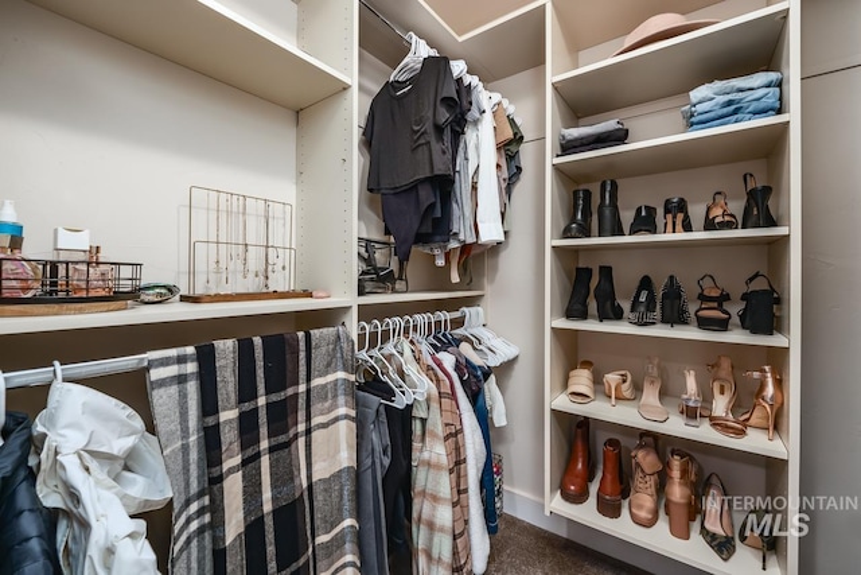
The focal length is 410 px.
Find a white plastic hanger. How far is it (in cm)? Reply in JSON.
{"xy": [374, 369], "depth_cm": 101.2}
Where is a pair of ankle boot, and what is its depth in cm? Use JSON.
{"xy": [587, 473], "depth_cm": 123.1}
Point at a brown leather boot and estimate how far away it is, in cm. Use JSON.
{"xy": [645, 481], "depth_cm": 114.0}
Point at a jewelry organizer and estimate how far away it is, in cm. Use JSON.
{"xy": [240, 248], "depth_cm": 99.4}
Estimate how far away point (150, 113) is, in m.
0.85
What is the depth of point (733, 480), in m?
1.15
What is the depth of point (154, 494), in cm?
62.0
